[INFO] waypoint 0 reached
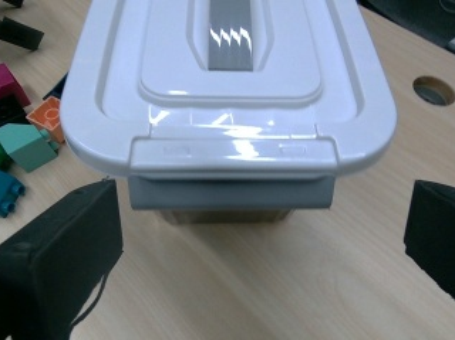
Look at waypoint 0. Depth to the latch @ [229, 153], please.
13.7 cm
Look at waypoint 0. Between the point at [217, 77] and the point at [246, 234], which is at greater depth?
the point at [246, 234]
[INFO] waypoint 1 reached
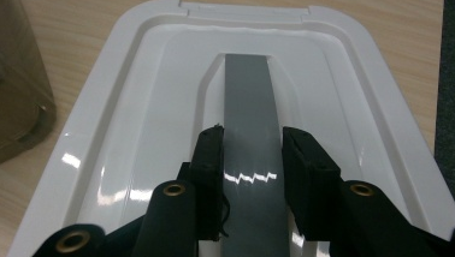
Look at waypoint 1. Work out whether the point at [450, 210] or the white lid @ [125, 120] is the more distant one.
the white lid @ [125, 120]
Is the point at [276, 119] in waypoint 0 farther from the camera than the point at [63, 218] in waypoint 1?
yes
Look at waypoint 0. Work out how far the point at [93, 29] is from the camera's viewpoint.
17.7 cm
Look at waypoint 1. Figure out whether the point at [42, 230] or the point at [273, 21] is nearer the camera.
the point at [42, 230]
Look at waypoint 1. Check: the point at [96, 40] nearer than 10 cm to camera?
no
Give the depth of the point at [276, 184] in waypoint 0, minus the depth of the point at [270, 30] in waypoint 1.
-6.0 cm
